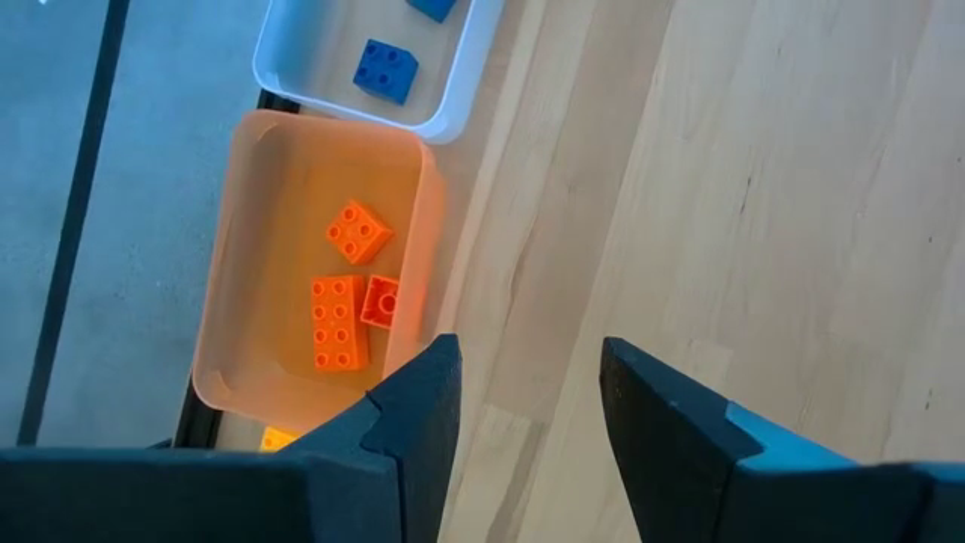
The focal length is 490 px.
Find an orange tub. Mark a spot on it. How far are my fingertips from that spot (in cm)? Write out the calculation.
Where the fingertips would meet: at (531, 363), depth ~ 11.0 cm
Orange tub: at (315, 272), depth ~ 36.1 cm
Ahead = object depth - fingertip depth = 36.1 - 11.0 = 25.1 cm
Right of the fingertips ~ -13.6 cm
Down from the fingertips ~ -2.3 cm
Distance = sqrt(ahead**2 + right**2 + down**2) = sqrt(25.1**2 + (-13.6)**2 + (-2.3)**2) = 28.6 cm
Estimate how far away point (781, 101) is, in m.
0.30
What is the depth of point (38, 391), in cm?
141.0
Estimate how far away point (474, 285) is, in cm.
33.7
